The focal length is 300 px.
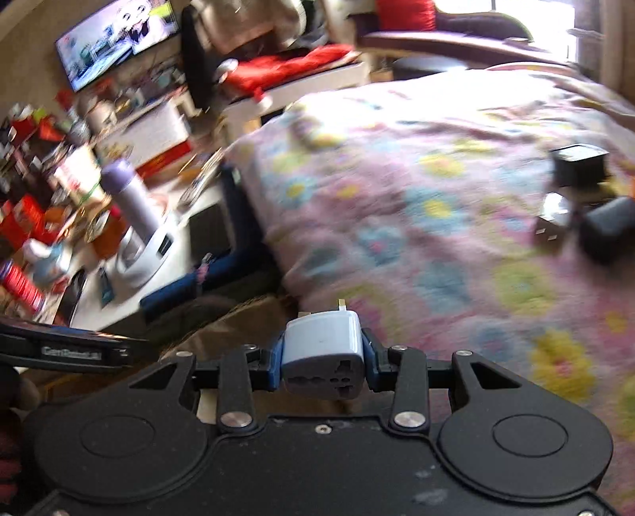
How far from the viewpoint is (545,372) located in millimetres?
145

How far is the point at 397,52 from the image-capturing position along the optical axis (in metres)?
1.521

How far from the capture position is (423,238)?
246mm

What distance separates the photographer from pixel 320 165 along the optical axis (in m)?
0.379

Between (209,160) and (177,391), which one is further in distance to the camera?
(209,160)

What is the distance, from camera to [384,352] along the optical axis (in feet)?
0.330

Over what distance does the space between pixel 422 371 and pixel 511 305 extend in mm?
153

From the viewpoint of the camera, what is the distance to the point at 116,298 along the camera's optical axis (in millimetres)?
437

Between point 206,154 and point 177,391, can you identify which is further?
point 206,154

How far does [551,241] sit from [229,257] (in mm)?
411

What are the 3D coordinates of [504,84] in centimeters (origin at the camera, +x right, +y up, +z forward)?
(45.0, 44.6, 54.2)

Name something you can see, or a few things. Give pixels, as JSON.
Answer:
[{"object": "television", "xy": [115, 40]}]

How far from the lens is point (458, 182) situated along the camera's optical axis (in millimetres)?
279

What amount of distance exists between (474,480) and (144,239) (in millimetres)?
558

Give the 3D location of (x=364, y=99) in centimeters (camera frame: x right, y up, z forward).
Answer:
(8.1, 33.9, 54.9)

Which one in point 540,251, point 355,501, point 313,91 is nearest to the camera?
point 355,501

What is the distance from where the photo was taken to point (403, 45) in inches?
56.74

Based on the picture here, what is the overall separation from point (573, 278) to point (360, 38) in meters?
2.257
